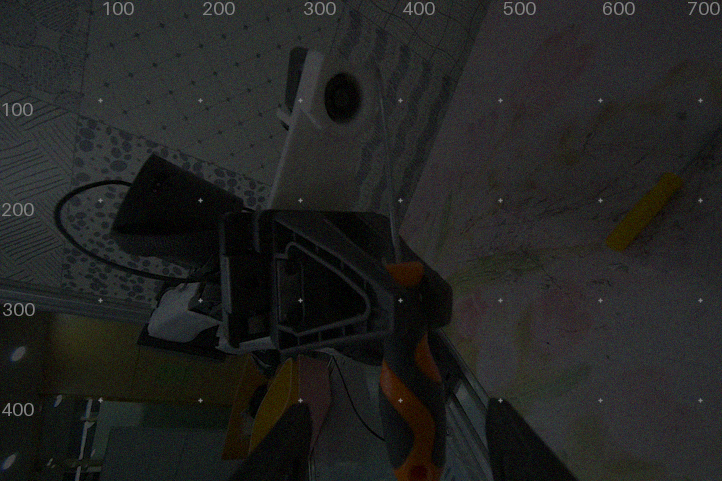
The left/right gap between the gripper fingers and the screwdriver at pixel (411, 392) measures 0.006 meters right.
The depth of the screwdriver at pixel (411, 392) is 0.109 meters.
